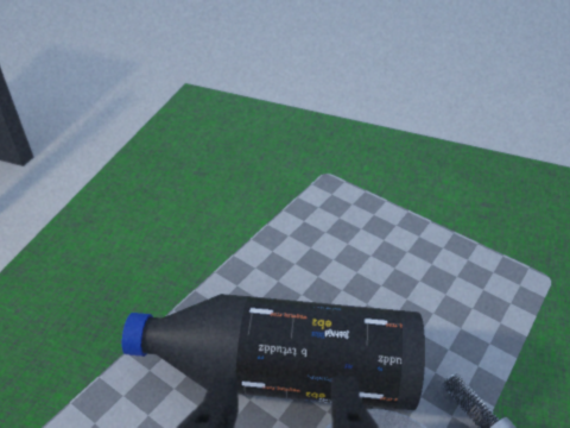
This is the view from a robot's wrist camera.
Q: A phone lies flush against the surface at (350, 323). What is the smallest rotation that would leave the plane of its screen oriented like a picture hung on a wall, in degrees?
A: Roughly 87 degrees
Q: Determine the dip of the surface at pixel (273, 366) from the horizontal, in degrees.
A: Roughly 54 degrees
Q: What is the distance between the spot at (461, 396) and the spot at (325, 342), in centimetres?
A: Roughly 11.2 centimeters
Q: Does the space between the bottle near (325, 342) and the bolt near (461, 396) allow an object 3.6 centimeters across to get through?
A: No
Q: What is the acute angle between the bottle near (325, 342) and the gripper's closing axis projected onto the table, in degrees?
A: Roughly 4 degrees
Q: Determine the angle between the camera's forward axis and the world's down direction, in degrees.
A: Roughly 47 degrees
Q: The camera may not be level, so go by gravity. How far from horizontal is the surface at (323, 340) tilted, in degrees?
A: Roughly 21 degrees
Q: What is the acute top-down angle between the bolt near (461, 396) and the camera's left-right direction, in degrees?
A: Roughly 59 degrees
